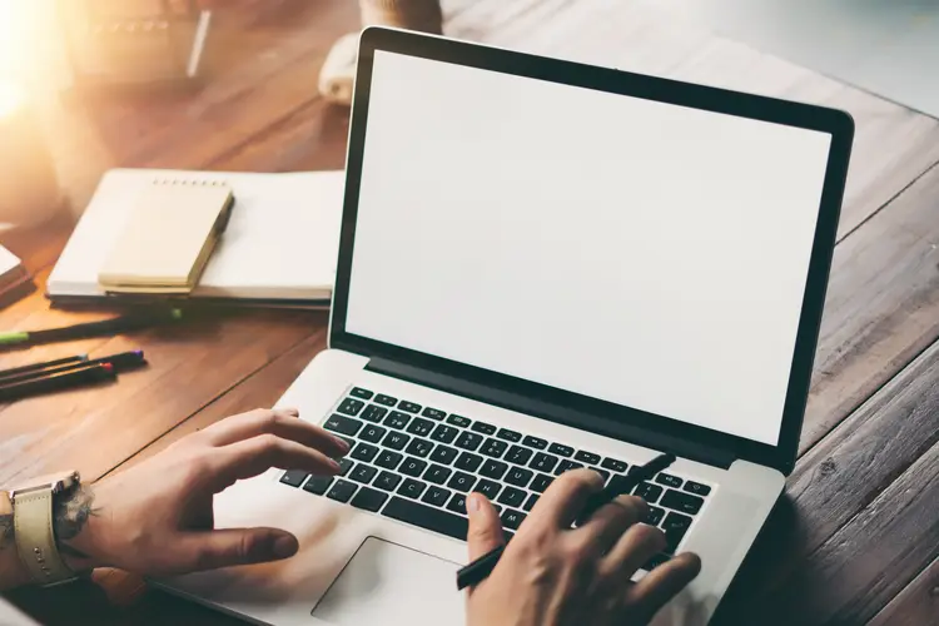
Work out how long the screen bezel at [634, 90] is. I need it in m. 0.340
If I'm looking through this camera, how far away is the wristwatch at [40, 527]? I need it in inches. 44.0
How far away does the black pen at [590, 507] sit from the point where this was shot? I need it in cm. 106.5
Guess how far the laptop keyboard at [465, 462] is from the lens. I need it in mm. 1139
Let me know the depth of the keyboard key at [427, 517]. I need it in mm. 1110
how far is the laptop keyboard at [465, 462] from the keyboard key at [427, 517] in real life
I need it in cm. 5.1
